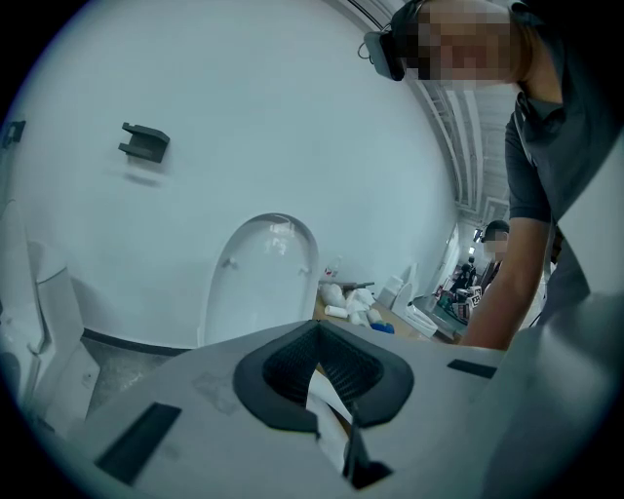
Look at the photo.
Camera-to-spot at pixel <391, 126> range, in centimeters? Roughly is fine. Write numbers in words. eighty centimetres
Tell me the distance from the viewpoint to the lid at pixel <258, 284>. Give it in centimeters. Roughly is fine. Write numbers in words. forty-four centimetres
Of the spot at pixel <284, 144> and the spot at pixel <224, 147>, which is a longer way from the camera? the spot at pixel <284, 144>
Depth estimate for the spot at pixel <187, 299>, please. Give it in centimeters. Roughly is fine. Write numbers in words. fifty-five centimetres
